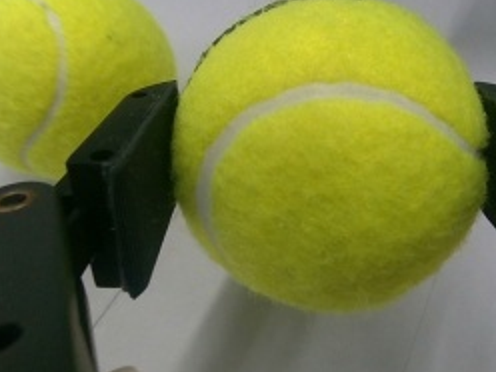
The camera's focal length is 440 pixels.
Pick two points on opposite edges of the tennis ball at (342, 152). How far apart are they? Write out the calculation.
Physical size ~ 6.1 cm
Opposite edges: (175, 152), (479, 152)
Apparent size = 479 - 175 = 304 px
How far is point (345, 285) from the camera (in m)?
0.08
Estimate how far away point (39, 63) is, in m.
0.11
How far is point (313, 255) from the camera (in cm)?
8.0
